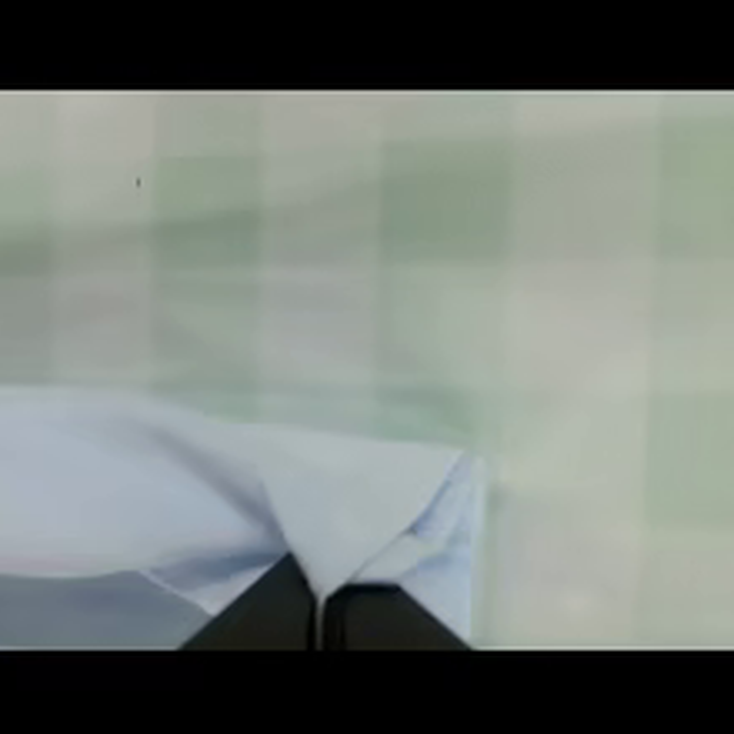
### Report the depth value at point x=642, y=402. Answer in centimeters. Number only.
23.1

### I need the actual distance from point x=642, y=402 to point x=65, y=325, not the on-screen one. Answer in centimeters. Number only.
20.0

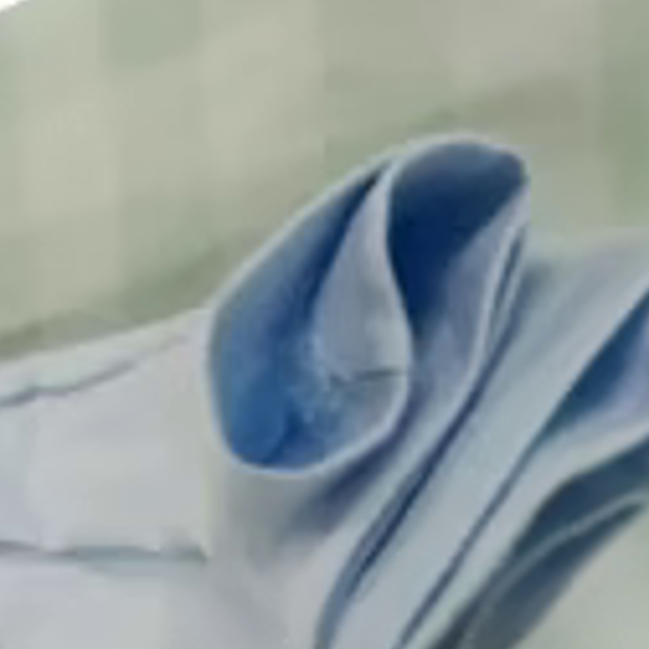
### Report the depth value at point x=440, y=84. Answer in centimeters. Number only.
31.3

### I need the actual distance from point x=641, y=141 to point x=491, y=12, not the on-screen one. Answer in centimeters. Number only.
5.3

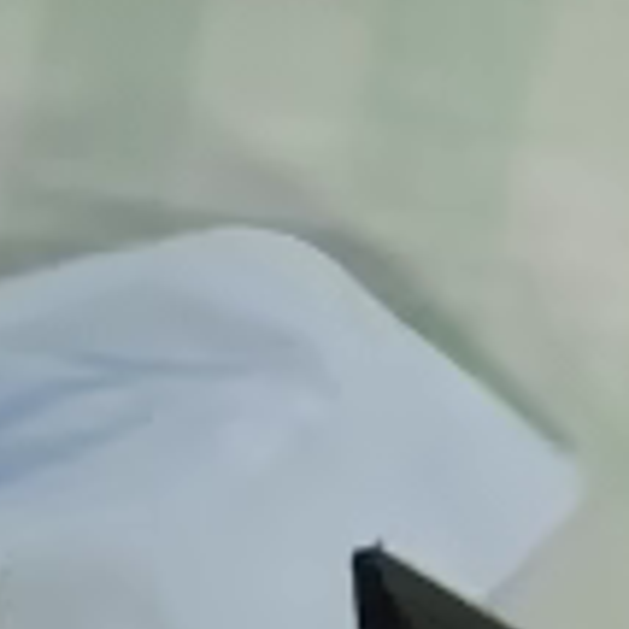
### Report the depth value at point x=343, y=49. Answer in centimeters. Number only.
32.9

### I need the actual distance from point x=332, y=567 to point x=555, y=467, not the on-screen one. Answer in centimeters. Number only.
5.7

